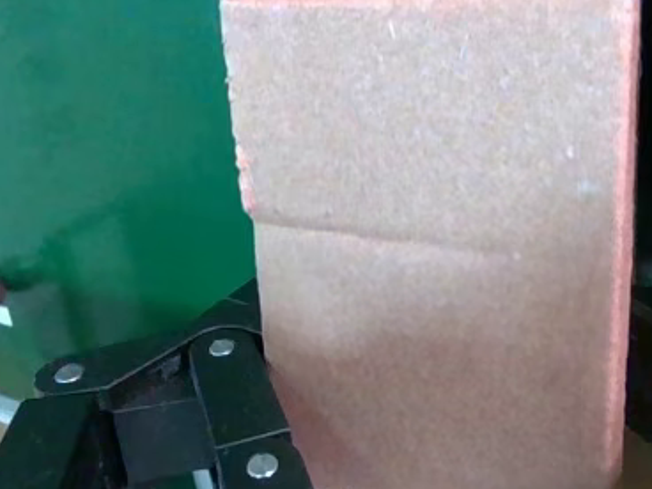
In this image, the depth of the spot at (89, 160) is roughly 1.6 m.
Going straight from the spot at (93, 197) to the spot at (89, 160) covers 0.1 m.
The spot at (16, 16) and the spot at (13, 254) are 0.6 m apart.
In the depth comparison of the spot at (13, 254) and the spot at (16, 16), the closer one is the spot at (16, 16).
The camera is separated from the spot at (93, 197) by 1.7 m.
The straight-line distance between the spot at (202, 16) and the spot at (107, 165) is 0.4 m.
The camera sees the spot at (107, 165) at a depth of 1.6 m.
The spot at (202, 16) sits 1.3 m from the camera.
